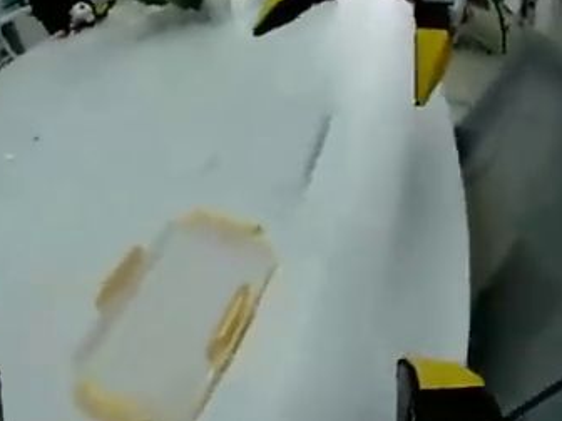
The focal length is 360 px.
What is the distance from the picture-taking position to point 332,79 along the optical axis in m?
0.519

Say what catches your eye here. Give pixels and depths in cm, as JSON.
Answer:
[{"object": "white table", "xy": [7, 204], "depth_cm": 34.9}]

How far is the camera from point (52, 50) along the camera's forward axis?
790mm

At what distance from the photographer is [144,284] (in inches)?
10.96

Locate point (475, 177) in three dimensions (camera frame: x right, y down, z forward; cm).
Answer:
(24.0, -3.7, 38.4)

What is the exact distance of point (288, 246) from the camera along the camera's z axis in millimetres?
307

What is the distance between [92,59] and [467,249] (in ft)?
2.619

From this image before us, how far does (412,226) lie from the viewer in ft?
1.048

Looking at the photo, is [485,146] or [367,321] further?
[485,146]

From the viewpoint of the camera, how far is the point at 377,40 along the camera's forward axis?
641mm

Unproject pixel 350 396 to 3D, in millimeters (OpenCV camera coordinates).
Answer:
(54, 126, 218)

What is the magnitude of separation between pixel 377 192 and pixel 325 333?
158 millimetres

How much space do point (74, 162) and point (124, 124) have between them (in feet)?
0.311

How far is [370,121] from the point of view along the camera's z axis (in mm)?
437

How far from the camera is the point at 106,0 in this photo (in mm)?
931

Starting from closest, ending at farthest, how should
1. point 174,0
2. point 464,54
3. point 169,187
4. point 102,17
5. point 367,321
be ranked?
1. point 367,321
2. point 169,187
3. point 174,0
4. point 102,17
5. point 464,54

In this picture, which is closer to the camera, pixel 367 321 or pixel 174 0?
pixel 367 321

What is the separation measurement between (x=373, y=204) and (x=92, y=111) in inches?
17.50
